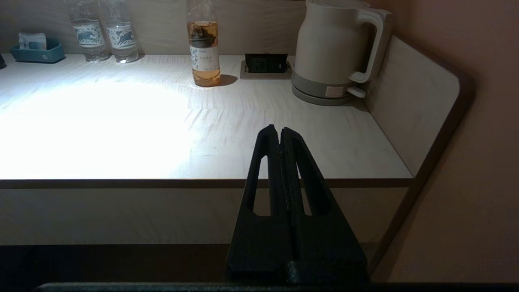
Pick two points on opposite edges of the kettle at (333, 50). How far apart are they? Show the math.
True size ≈ 17.1 cm
Edges: (297, 42), (381, 62)
Size in the image = √((381 − 297)² + (62 − 42)²) = 86 px
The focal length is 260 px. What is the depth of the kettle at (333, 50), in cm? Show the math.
Distance = focal length × true size ÷ size in the image = 260 × 17.1 ÷ 86 = 51.7 cm
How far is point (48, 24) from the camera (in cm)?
72.4
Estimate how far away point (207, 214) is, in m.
0.420
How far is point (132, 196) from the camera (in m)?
0.392
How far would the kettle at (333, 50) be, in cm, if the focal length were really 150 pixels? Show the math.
Distance = focal length × true size ÷ size in the image = 150 × 17.1 ÷ 86 = 29.8 cm
